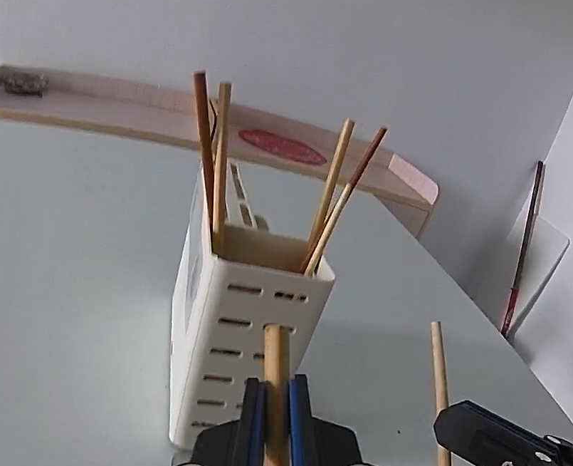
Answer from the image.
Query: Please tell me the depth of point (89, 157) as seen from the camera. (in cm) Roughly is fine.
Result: I'd estimate 76 cm.
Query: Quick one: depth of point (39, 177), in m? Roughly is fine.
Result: About 0.62 m from the camera.
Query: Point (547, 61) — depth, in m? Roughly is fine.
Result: About 1.65 m from the camera.
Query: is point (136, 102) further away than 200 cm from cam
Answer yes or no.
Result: No
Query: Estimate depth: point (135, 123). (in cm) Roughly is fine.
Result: That's 114 cm.
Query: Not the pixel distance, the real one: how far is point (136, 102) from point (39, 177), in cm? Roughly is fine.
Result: Close to 85 cm.
